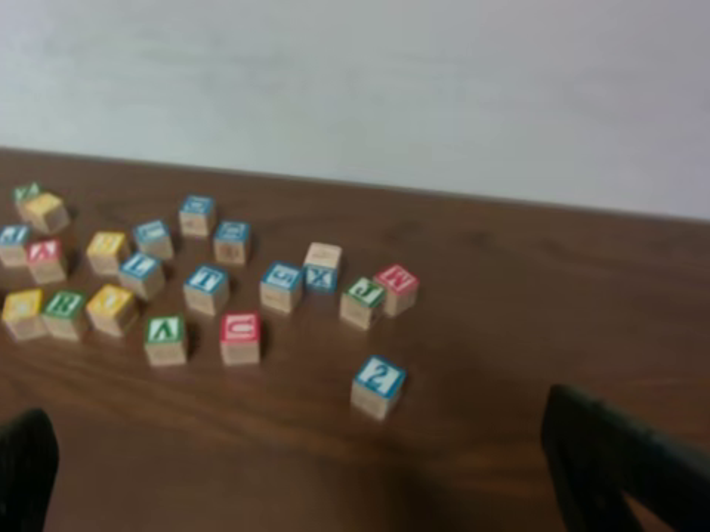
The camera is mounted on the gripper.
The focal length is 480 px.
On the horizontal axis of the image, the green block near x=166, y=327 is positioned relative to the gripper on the left.
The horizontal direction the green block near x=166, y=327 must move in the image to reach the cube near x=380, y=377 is right.
